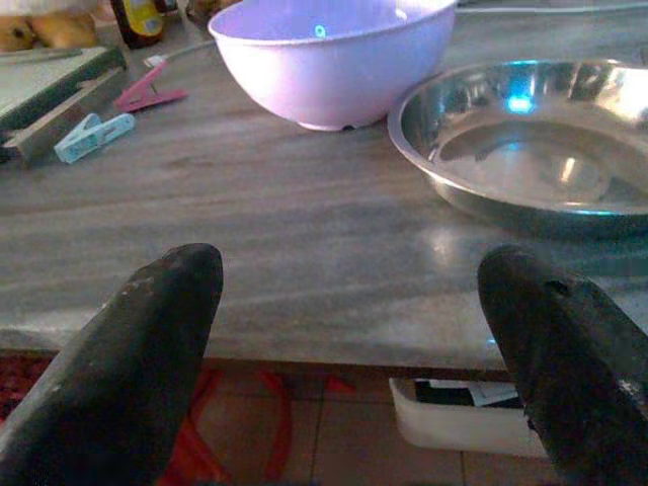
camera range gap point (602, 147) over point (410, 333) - 5.6 centimeters
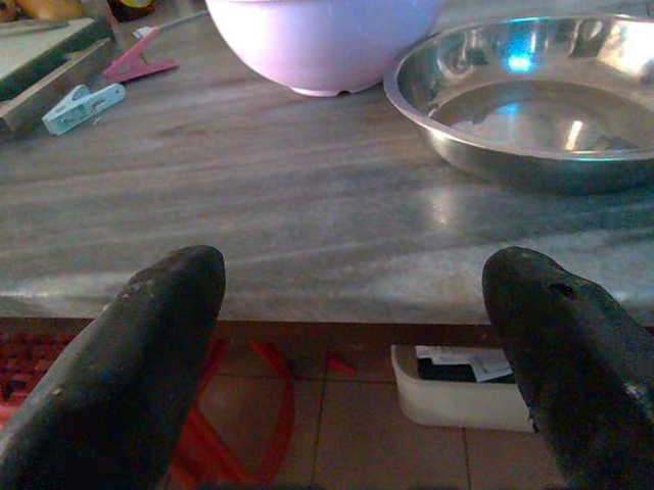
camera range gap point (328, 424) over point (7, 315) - 62.3 centimeters
